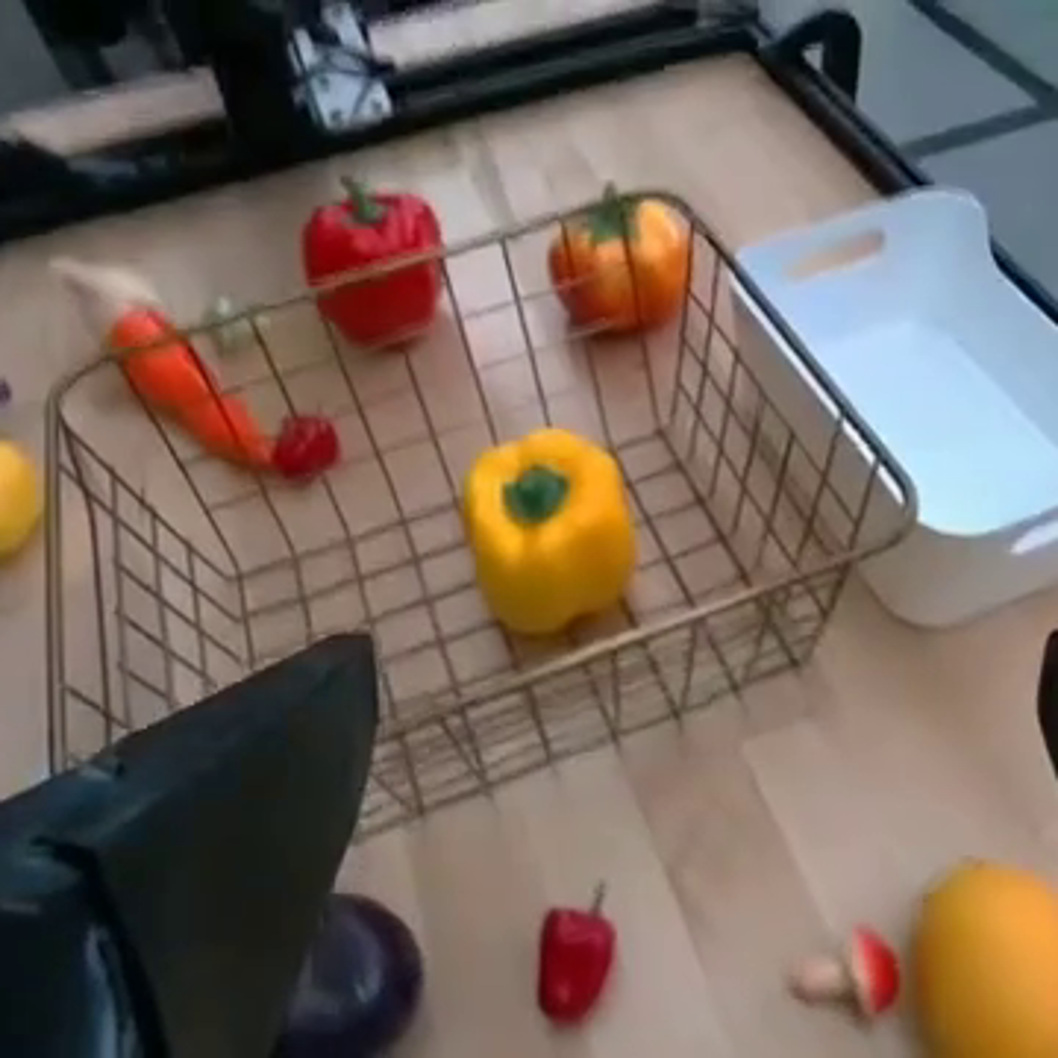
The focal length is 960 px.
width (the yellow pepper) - 6 cm
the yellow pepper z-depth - 39 cm
